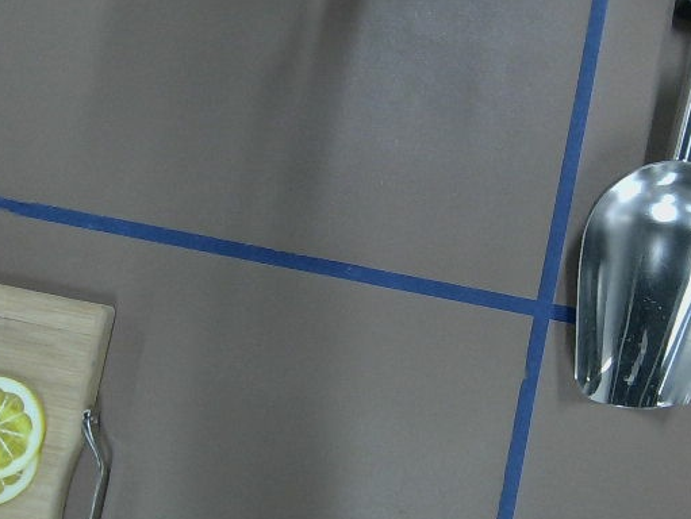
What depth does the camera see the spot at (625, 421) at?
Its depth is about 375 millimetres.
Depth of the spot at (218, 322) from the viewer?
Roughly 391 millimetres from the viewpoint.
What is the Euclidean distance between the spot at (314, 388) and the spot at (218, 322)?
roughly 72 millimetres
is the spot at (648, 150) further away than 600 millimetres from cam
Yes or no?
no
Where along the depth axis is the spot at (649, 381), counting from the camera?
Approximately 352 millimetres.
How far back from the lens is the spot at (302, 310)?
The spot at (302, 310) sits about 390 millimetres away.
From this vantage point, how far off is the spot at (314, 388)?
Roughly 385 millimetres.
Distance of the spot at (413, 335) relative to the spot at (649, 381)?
Roughly 140 millimetres in a straight line.
